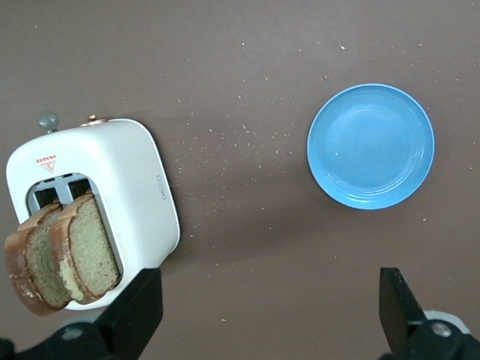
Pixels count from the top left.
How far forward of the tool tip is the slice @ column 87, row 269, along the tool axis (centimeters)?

approximately 21.6 cm

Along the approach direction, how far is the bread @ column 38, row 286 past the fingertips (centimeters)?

approximately 20.2 cm

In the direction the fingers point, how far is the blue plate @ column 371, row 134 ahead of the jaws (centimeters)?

approximately 42.8 cm

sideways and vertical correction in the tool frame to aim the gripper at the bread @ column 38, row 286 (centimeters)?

left: 25.3 cm, down: 11.1 cm

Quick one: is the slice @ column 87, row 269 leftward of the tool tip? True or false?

true

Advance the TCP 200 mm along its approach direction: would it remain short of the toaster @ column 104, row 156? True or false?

true

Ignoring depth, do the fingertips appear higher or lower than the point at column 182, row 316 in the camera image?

higher

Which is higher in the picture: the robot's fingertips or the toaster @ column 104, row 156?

the toaster @ column 104, row 156

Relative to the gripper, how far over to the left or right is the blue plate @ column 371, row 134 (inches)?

right: 5.1 in

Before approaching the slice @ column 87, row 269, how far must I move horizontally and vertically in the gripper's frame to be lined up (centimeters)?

left: 21.1 cm, down: 9.9 cm

